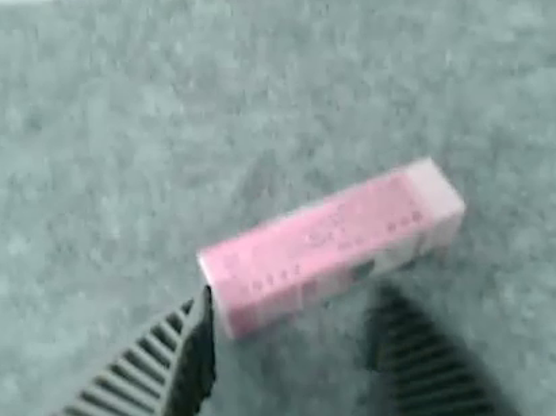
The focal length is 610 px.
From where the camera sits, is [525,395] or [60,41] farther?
[60,41]

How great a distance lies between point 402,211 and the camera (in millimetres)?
154

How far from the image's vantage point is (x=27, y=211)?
19.0cm

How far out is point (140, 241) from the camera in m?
0.182

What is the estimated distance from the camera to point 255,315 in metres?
0.153

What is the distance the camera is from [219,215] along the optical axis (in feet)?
0.606

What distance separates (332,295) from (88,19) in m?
0.143

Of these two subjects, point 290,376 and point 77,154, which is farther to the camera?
point 77,154

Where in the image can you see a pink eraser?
(330, 246)

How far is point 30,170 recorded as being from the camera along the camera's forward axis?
7.80 inches

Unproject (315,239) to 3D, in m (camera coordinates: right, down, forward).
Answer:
(0.009, 0.008, 0.152)

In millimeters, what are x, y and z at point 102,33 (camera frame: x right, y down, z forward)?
(-64, -64, 226)

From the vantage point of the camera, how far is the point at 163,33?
0.731 ft

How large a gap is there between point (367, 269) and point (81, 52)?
135mm

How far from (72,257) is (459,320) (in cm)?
11.2

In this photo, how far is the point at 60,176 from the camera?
0.643 feet

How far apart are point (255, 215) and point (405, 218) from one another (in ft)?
0.162

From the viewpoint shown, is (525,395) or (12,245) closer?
(525,395)
